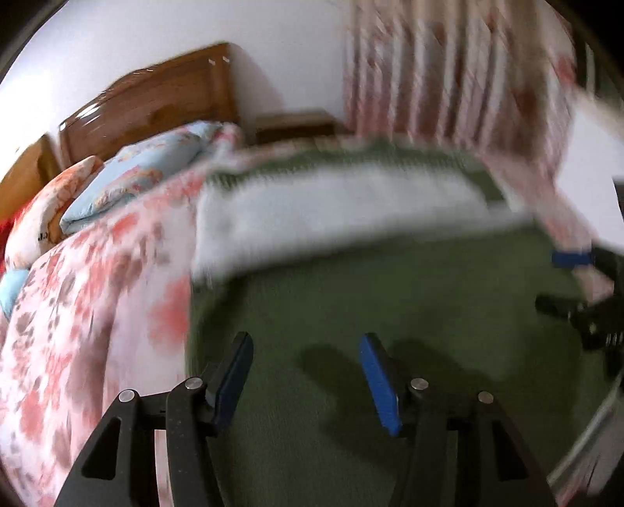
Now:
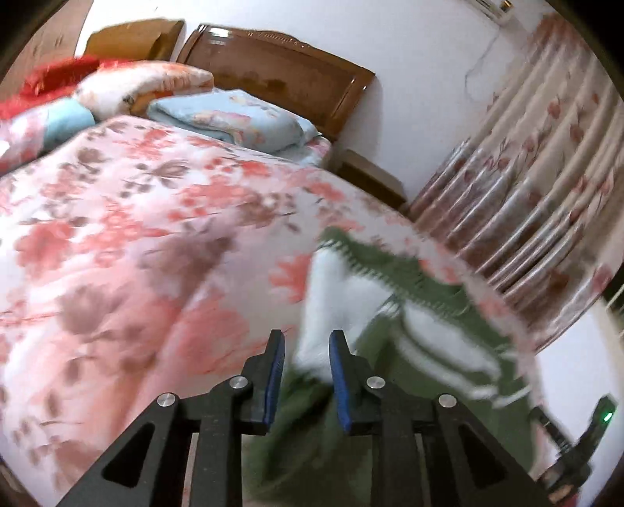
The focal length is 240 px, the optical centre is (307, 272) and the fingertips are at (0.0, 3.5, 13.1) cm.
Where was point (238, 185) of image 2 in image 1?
[109, 258]
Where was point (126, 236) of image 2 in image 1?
[57, 375]
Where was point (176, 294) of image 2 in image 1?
[91, 403]
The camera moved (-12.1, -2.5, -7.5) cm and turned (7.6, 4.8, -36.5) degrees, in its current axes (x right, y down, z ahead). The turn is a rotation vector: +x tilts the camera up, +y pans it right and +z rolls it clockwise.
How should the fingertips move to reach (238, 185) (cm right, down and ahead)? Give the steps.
Same point in image 1: (109, 258)
Lens distortion: too large to triangulate
Depth by eye ≈ 28.2 cm
Right of the camera ≈ -8.8 cm
Down from the camera ≈ -11.1 cm
From the fingertips = (right, down, depth) − fingertips = (-8.8, -11.1, 28.2) − (0.0, 3.5, 13.1) = (-8.8, -14.6, 15.1) cm
Would the fingertips close on that exact spot? no
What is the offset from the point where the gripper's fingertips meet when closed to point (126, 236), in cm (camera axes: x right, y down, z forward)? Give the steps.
Same point in image 1: (57, 375)
Lens distortion: too large to triangulate
Depth by eye ≈ 17.3 cm
Right of the camera ≈ -16.6 cm
Down from the camera ≈ -3.3 cm
From the fingertips = (right, down, depth) − fingertips = (-16.6, -3.3, 17.3) − (0.0, 3.5, 13.1) = (-16.6, -6.8, 4.2) cm
Would the fingertips close on that exact spot? no
